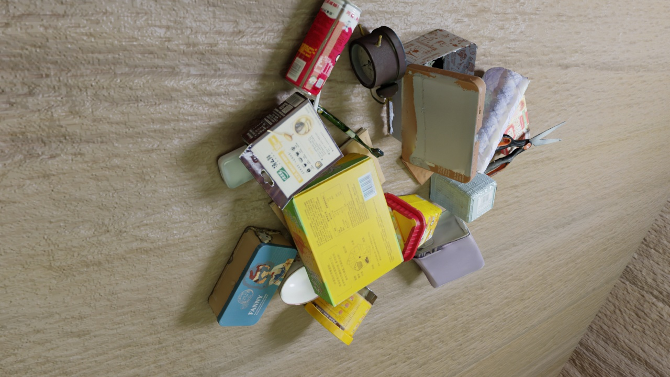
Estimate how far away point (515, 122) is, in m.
1.075
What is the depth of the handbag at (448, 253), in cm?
112.6
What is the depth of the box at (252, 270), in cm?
81.9
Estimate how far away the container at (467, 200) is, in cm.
102.4
